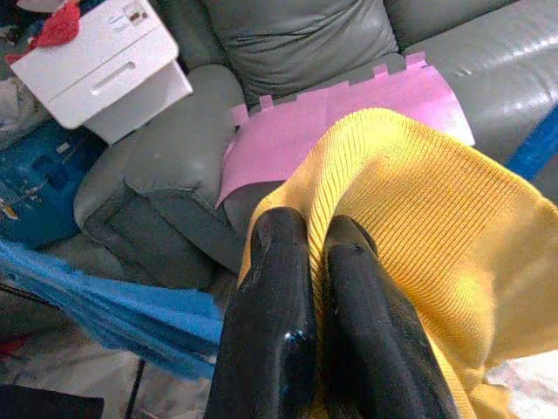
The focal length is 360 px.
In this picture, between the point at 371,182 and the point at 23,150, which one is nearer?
the point at 371,182

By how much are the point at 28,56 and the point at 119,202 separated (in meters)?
0.408

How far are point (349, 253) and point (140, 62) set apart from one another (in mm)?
984

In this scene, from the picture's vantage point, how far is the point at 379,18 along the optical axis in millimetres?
1061

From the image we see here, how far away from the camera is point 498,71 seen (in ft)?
2.657

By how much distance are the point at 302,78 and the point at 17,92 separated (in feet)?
2.610

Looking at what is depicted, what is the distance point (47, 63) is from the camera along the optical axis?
85.8cm

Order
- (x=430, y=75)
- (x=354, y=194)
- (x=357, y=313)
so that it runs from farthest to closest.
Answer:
(x=430, y=75)
(x=354, y=194)
(x=357, y=313)

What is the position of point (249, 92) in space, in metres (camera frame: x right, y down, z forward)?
(-0.097, -0.382, 1.171)

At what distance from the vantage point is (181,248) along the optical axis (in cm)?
101.2

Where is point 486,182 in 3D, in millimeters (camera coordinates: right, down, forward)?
(59, -7, 100)

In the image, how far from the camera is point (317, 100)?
0.980 meters

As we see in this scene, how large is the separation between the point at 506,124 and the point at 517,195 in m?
0.740

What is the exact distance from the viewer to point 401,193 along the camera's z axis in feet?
0.340

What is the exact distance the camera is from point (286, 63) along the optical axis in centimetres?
108.5

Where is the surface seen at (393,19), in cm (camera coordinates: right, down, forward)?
(35.4, -58.1, 108.3)

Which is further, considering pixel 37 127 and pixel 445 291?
pixel 37 127

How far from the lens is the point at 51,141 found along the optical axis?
0.959 m

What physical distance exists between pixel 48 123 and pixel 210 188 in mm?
571

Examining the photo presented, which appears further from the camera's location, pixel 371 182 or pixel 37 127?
pixel 37 127

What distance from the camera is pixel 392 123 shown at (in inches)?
3.78

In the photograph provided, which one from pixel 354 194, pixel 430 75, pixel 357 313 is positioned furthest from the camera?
pixel 430 75

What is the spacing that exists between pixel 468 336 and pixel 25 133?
1181 mm
